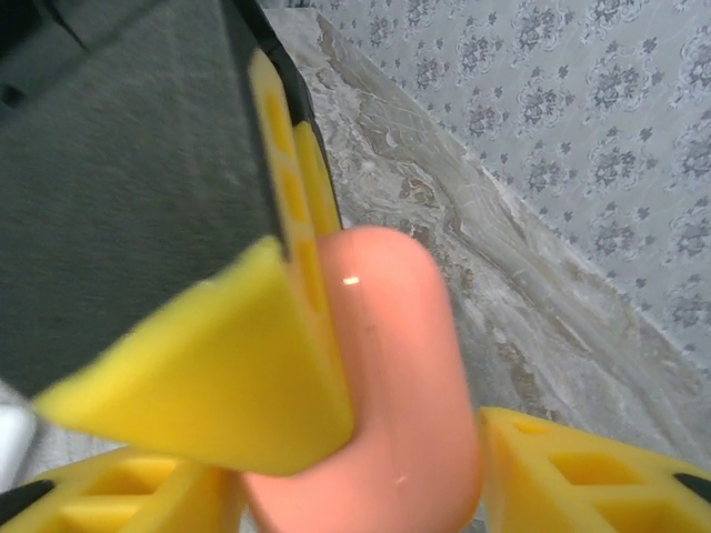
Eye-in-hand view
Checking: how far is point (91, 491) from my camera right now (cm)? ~6.4 centimeters
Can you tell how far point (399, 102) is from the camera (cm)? ~63.0 centimeters
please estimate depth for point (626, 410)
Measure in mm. ~412 millimeters
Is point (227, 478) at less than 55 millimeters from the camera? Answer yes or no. no
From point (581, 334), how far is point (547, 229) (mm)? ~152 millimeters
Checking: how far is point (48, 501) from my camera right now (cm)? ~6.0 centimeters
